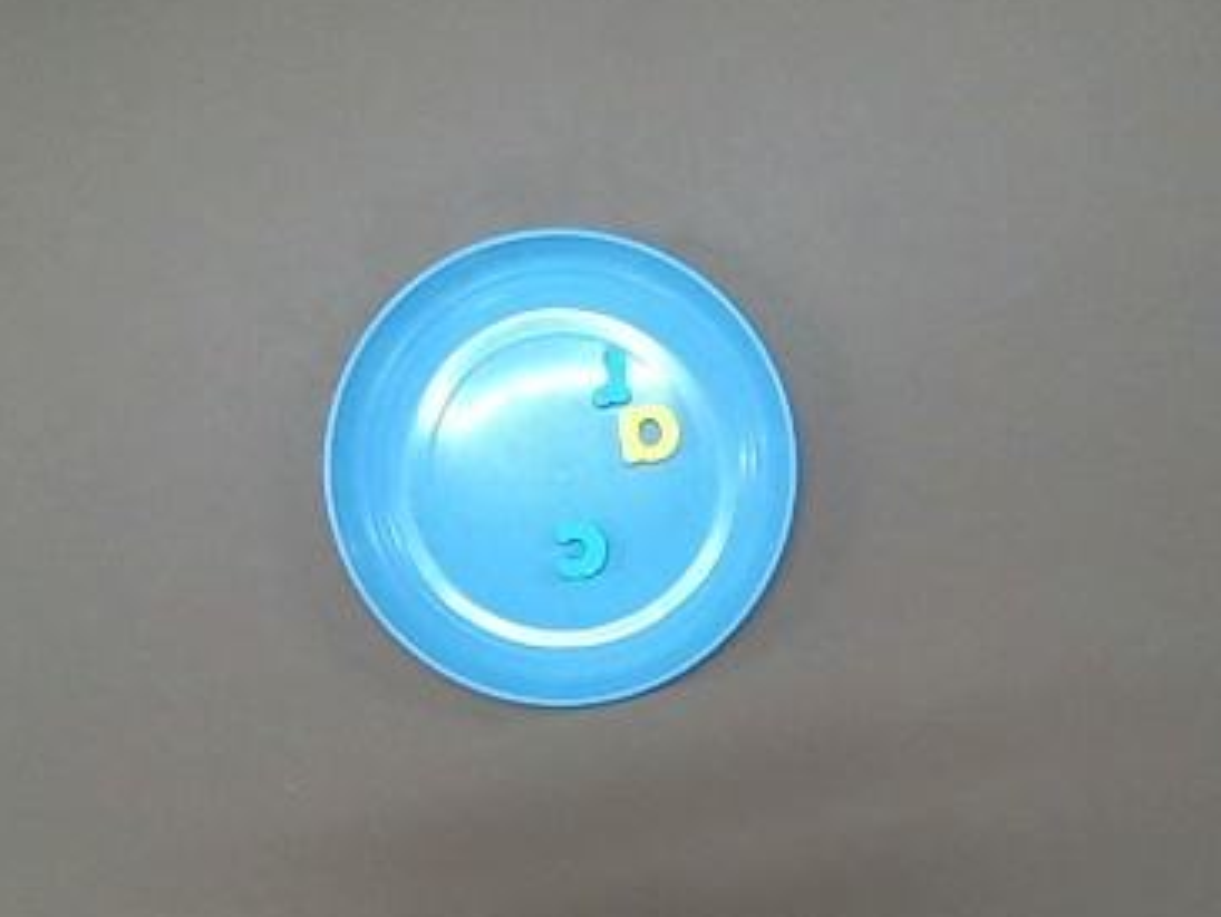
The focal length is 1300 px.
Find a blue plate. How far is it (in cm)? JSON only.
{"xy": [560, 433], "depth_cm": 55.8}
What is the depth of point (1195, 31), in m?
0.537
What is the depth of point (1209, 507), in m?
0.559
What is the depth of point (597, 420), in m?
0.557
